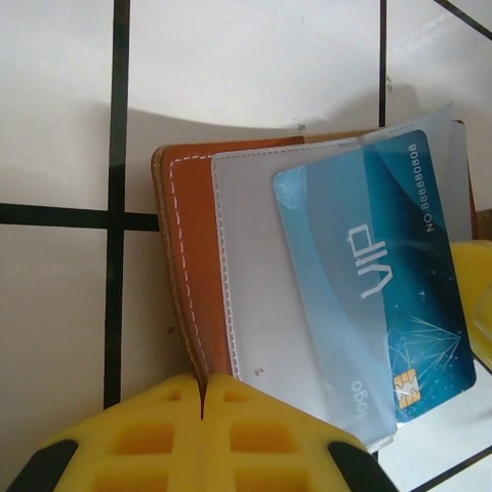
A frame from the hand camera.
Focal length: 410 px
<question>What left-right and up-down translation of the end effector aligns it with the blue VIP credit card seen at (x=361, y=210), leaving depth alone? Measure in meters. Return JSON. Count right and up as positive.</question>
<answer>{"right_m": 0.041, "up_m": 0.034}</answer>
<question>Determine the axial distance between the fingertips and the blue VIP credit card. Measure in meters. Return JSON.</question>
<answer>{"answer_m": 0.031}</answer>
